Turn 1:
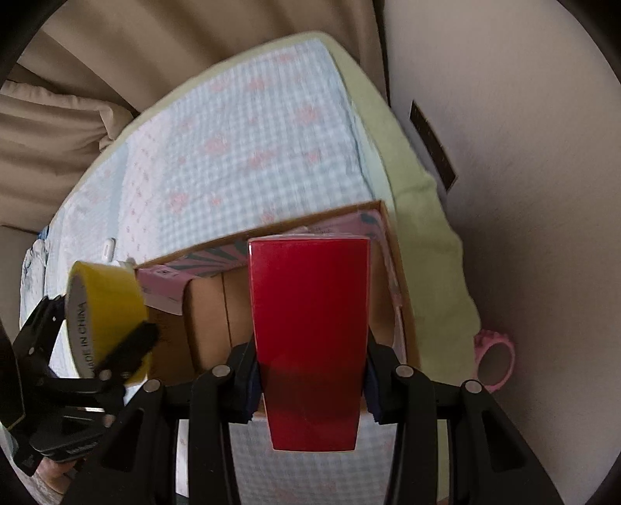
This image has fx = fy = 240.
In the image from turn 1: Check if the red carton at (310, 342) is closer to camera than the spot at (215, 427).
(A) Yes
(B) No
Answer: (B) No
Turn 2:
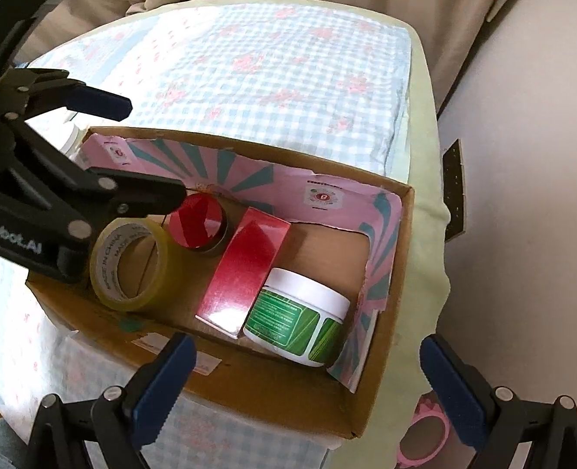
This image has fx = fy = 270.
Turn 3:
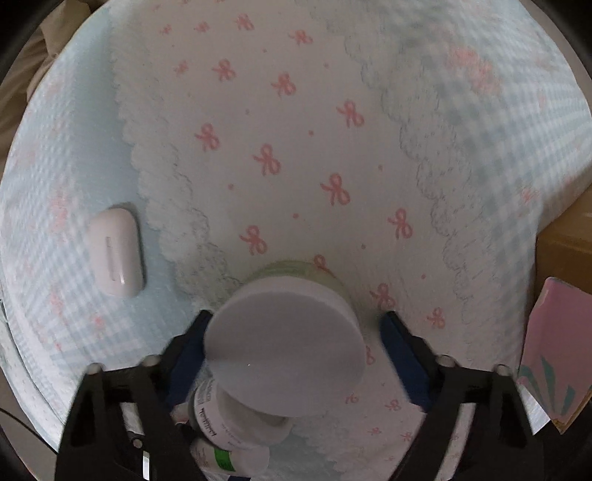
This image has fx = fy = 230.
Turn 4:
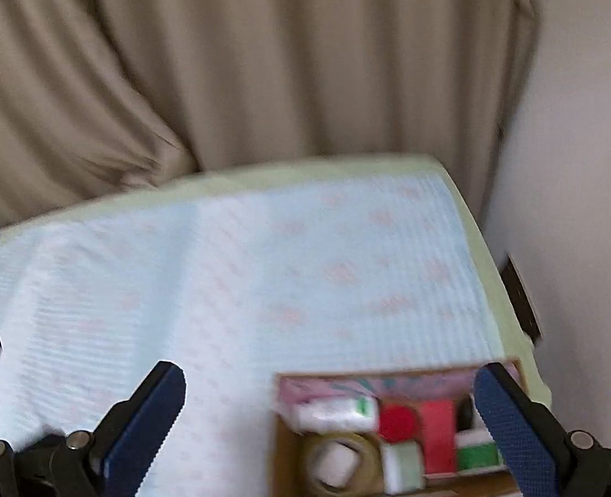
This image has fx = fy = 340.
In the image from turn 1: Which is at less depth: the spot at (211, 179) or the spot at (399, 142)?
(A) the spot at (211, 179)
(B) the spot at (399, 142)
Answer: (B) the spot at (399, 142)
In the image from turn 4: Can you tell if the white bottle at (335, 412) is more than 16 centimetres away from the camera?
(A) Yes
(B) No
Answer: (A) Yes
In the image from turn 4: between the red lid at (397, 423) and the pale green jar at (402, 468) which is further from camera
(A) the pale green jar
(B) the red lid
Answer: (B) the red lid
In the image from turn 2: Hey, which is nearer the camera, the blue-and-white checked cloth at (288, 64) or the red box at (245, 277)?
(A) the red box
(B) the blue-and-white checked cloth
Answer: (A) the red box
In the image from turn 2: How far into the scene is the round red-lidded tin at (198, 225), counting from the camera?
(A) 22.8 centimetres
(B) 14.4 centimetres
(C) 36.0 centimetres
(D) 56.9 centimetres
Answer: (A) 22.8 centimetres
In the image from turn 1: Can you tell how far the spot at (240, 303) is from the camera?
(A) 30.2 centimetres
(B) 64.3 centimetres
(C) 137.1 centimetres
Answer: (A) 30.2 centimetres
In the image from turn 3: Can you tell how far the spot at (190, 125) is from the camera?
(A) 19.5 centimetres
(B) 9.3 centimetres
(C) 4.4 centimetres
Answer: (B) 9.3 centimetres
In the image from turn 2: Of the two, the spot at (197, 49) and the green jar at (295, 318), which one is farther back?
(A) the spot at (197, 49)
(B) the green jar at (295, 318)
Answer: (A) the spot at (197, 49)
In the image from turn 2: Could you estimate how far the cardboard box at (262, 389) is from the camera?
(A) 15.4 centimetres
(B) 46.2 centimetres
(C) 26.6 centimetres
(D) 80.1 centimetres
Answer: (A) 15.4 centimetres
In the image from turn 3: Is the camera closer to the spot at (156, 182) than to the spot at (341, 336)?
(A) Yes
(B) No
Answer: (B) No
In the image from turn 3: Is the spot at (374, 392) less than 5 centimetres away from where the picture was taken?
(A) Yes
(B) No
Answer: (B) No
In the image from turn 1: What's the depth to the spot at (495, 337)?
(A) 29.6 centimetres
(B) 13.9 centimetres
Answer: (A) 29.6 centimetres
